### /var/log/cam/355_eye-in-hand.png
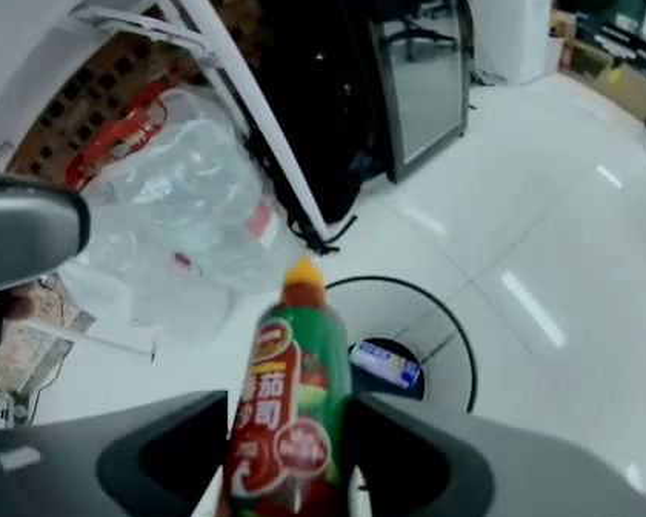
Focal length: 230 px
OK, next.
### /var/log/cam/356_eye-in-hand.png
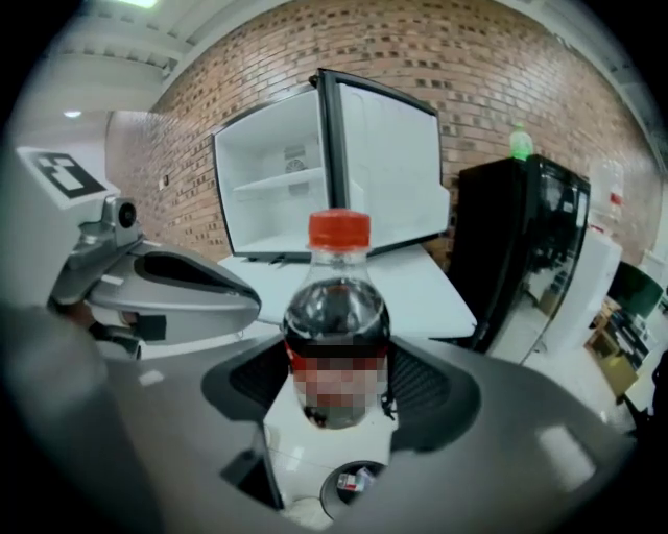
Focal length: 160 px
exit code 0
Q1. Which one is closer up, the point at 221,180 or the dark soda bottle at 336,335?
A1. dark soda bottle at 336,335

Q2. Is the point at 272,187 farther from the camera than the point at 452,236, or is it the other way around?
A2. point at 452,236

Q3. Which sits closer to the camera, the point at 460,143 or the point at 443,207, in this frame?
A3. point at 443,207

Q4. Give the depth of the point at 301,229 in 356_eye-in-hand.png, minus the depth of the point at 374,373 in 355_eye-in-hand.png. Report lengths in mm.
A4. 228

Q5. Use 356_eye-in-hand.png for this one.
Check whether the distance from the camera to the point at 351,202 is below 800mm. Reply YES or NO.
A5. YES

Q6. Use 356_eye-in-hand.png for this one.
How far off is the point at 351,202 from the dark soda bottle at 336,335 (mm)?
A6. 306

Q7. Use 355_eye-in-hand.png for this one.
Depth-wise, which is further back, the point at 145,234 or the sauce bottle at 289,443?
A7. point at 145,234

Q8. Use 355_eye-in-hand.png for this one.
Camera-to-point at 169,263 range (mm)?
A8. 442

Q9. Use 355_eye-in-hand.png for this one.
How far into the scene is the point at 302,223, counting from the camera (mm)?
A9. 584

